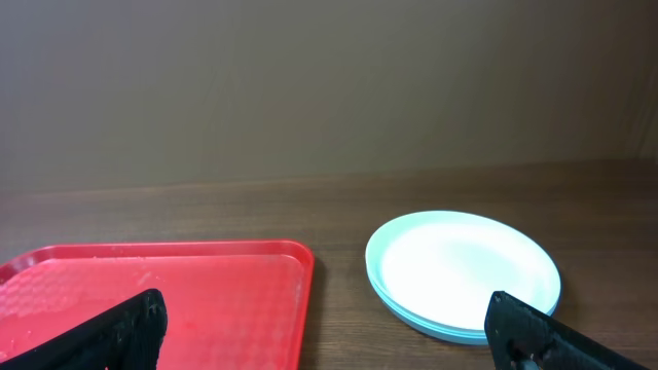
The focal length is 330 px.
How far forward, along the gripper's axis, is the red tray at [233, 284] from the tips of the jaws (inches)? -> 8.9
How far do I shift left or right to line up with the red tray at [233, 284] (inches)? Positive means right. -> -4.2
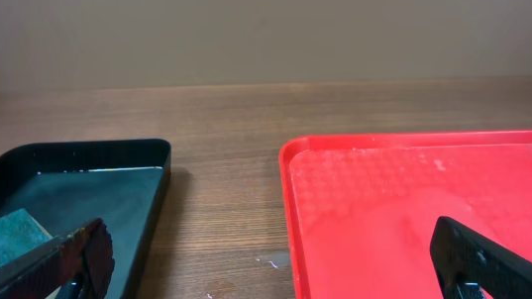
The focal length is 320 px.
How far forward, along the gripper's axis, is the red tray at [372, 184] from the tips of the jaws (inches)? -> 8.8
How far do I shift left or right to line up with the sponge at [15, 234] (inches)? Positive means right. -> -8.5
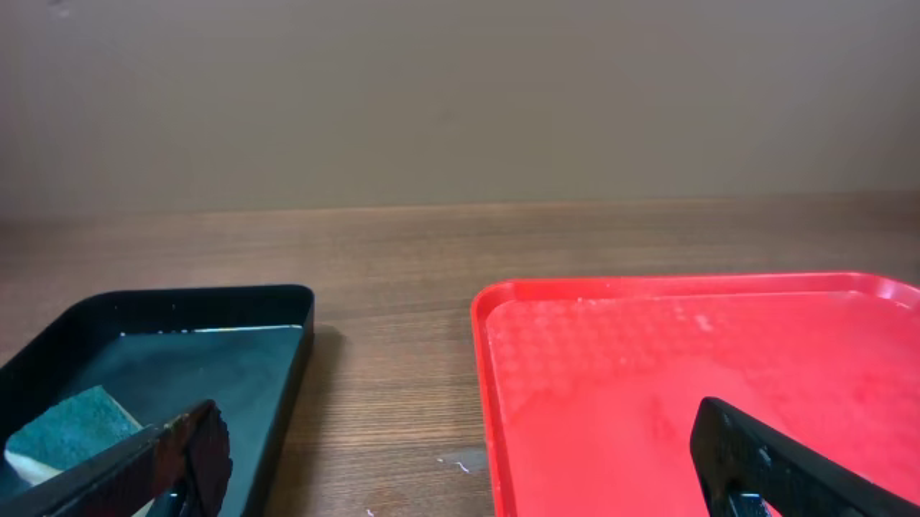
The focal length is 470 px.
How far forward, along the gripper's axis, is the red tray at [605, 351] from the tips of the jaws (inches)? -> 8.9
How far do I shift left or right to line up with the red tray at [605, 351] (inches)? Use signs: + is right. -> +4.5
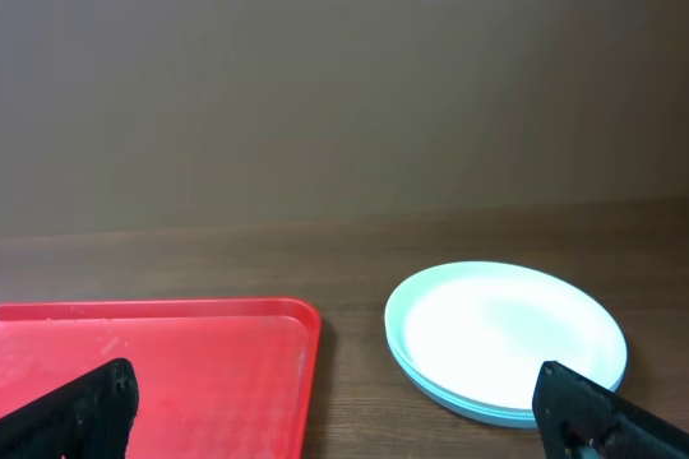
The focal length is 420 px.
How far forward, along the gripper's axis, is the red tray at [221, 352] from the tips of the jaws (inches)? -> 8.8
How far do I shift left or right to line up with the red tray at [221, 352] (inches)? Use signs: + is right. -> -4.2
